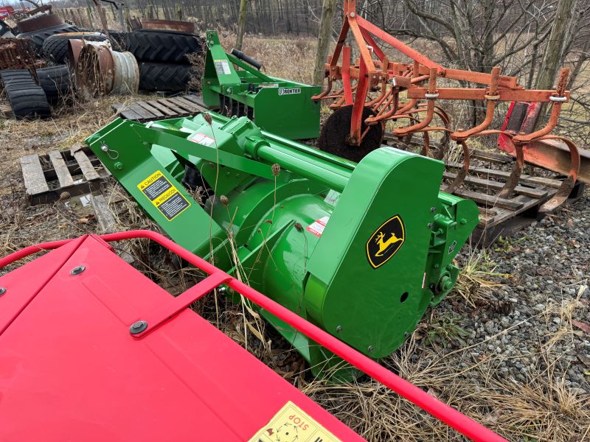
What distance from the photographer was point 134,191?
221 cm

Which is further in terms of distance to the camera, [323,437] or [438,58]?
[438,58]

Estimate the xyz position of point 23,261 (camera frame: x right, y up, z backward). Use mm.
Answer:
(-2156, -319, -3188)

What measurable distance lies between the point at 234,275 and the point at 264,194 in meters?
0.54

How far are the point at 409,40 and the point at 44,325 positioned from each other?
930 cm

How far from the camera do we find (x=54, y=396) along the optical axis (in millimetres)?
1095

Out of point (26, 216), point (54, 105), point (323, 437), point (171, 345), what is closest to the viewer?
point (323, 437)

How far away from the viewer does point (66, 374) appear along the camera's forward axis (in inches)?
45.4

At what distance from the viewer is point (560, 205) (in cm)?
392

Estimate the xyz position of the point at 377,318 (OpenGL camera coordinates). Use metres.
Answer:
(0.38, -0.45, -1.86)

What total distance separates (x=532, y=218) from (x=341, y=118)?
2.09 metres

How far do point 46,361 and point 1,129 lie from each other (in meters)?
6.98

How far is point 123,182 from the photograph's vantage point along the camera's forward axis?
2.21 meters

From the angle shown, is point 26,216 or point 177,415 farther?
point 26,216

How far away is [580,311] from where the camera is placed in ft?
8.83

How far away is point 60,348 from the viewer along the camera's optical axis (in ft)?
4.06

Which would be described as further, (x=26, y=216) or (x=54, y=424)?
(x=26, y=216)

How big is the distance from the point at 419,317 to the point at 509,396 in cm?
61

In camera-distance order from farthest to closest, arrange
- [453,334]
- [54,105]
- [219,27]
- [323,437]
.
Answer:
[219,27]
[54,105]
[453,334]
[323,437]

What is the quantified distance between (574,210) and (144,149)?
4017 millimetres

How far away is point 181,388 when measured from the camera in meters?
1.10

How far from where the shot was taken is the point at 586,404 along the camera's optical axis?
2.06 m

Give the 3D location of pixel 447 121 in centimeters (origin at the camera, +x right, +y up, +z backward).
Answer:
(156, 102, -412)
